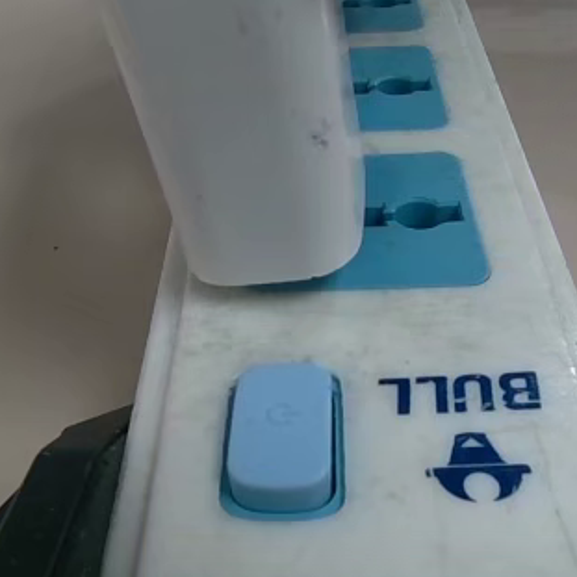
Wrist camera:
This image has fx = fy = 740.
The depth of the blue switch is 7.6 cm.
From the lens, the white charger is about 7.5 cm away.
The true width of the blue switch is 1.2 cm.
